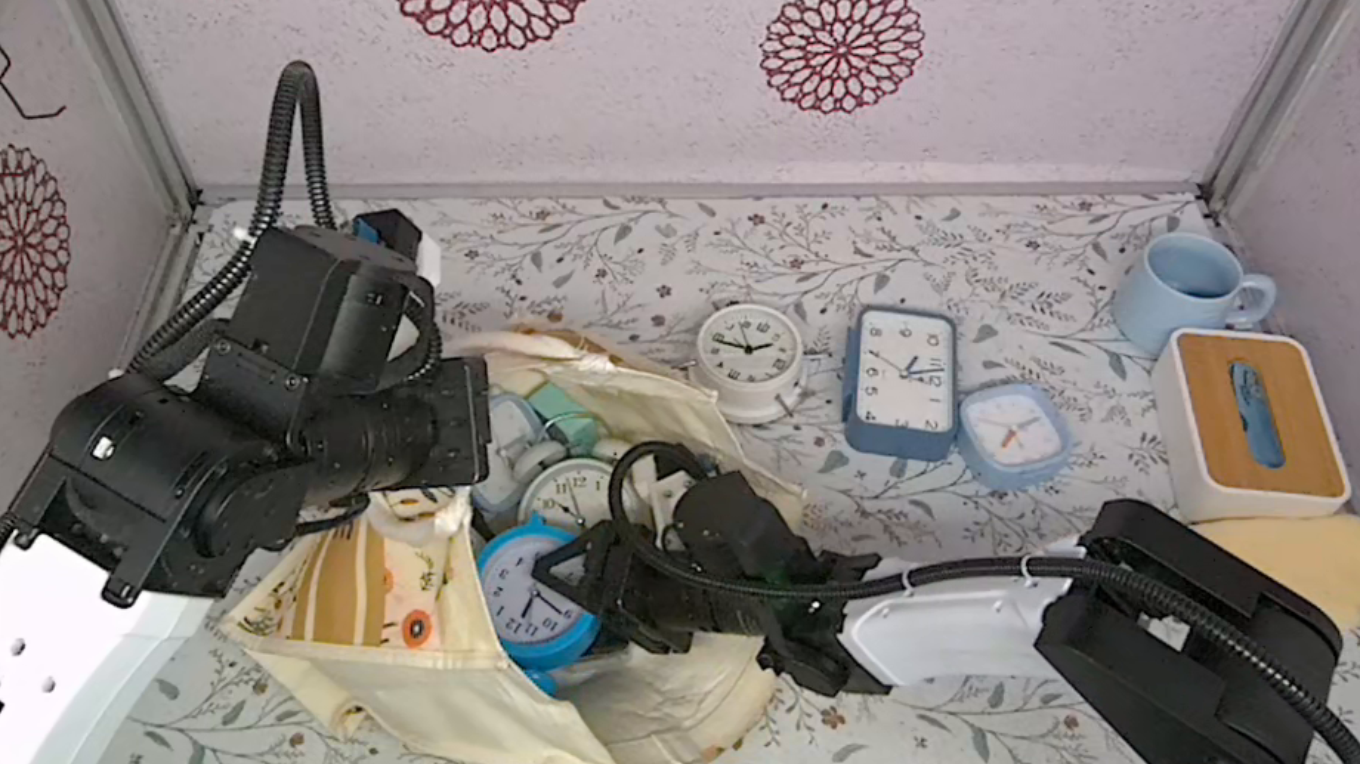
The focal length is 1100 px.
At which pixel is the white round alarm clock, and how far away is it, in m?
(756, 348), 1.050 m
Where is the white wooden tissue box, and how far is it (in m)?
(1224, 423), 0.978 m
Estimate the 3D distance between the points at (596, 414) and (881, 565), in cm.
34.9
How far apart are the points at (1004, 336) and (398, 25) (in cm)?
68.8
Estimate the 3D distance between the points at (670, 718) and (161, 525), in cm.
52.2
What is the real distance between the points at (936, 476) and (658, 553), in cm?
32.6
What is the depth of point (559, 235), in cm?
119.8
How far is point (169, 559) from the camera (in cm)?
39.6
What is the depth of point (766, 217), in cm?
121.9
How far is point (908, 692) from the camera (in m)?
0.883
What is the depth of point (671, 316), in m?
1.121
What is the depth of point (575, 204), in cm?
122.3
